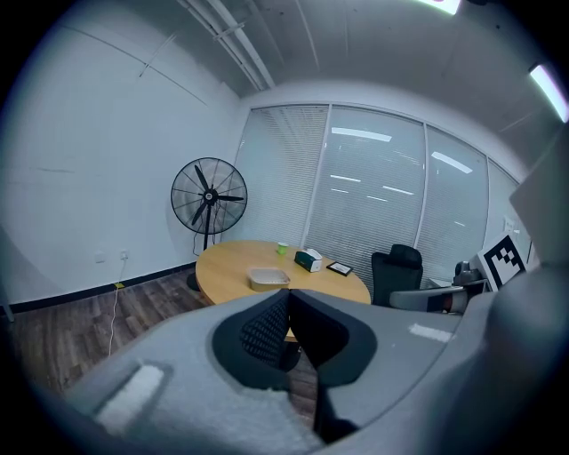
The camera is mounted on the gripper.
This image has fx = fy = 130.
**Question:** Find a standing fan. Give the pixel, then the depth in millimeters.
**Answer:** (210,198), 1164 mm

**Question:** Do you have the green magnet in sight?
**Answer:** No

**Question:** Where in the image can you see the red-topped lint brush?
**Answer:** No red-topped lint brush in this image

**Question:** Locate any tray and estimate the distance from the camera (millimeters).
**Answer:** (268,277), 549 mm

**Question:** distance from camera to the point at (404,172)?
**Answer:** 986 mm

